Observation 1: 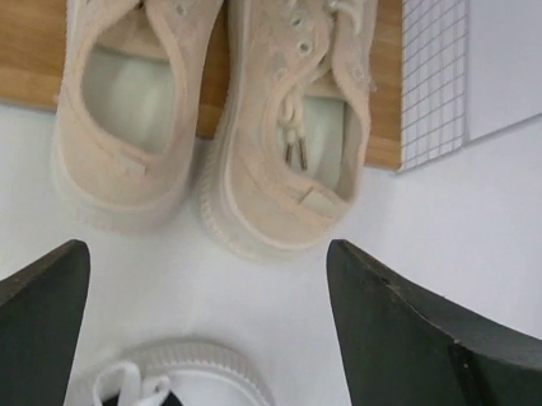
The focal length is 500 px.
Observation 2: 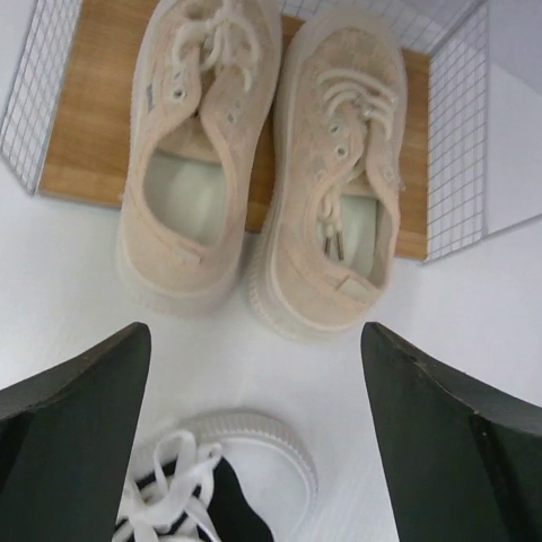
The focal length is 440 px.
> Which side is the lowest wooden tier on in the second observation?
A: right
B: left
B
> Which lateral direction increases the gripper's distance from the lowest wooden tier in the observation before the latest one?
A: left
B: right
B
